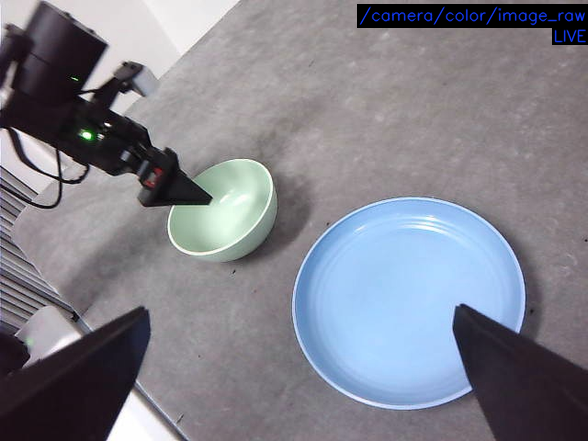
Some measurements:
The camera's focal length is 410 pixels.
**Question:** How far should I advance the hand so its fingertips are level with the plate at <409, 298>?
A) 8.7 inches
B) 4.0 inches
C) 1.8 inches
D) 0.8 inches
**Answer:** A

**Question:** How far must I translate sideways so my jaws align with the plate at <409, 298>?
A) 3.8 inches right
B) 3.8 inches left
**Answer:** A

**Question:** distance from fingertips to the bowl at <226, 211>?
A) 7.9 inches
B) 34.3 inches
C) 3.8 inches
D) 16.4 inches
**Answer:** D

